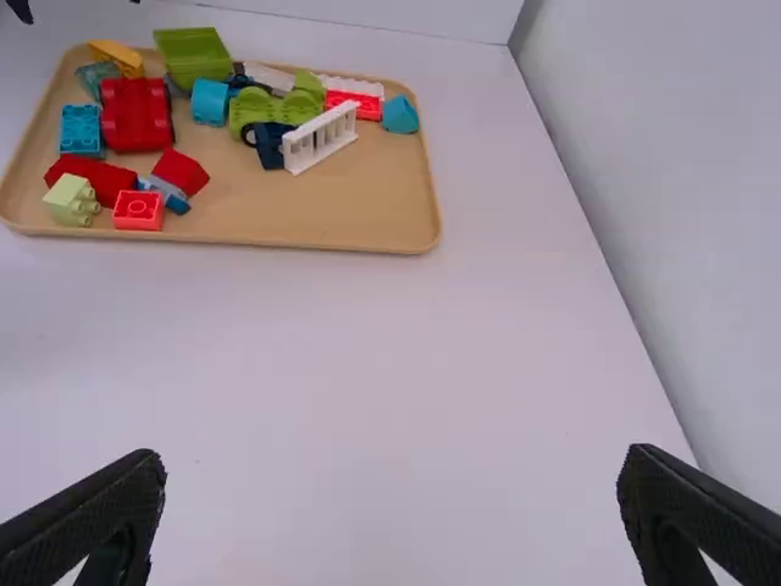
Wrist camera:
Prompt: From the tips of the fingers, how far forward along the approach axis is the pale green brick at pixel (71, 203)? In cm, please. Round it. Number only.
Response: 29

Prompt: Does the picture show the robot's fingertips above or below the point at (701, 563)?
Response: above

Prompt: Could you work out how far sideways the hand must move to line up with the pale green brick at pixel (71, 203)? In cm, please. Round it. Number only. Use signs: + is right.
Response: -25

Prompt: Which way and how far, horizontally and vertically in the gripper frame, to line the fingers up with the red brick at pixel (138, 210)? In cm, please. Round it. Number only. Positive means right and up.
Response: (-21, -3)

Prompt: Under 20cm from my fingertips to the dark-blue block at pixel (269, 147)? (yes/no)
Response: no

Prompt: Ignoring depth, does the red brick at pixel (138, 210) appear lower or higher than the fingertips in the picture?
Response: higher

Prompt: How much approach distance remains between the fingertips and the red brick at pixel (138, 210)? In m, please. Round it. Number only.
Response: 0.32

